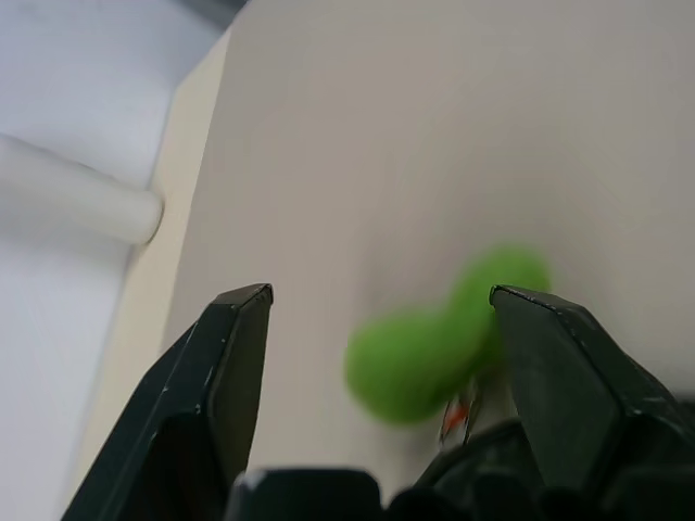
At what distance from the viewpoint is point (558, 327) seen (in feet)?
0.24

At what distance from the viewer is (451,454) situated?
0.441 ft

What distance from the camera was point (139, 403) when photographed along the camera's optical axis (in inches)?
2.39

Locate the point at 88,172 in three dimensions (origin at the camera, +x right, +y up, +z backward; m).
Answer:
(-0.326, 0.114, -0.533)

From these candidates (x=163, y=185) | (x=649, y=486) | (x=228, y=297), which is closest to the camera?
(x=649, y=486)

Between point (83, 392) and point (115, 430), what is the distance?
0.61m

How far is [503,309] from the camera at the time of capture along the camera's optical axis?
0.10m

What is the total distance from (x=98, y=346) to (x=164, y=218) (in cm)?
19.6

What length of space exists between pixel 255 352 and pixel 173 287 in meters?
0.44

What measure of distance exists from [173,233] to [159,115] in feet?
0.99

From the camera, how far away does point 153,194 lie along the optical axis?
59.5 centimetres

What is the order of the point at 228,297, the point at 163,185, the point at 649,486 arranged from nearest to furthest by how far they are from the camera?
the point at 649,486 < the point at 228,297 < the point at 163,185

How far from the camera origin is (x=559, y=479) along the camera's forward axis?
0.235ft

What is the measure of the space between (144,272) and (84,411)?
19.5 centimetres

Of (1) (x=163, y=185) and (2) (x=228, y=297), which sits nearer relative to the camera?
(2) (x=228, y=297)

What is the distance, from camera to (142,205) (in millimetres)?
577

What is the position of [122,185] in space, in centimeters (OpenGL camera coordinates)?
(-29.8, 10.3, -56.2)

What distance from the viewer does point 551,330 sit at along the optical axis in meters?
0.07

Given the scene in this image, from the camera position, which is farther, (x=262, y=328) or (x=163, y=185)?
(x=163, y=185)

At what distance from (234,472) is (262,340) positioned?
0.03 m

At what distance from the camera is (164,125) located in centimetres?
73.2

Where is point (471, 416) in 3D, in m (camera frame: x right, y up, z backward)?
(0.041, -0.051, -0.140)
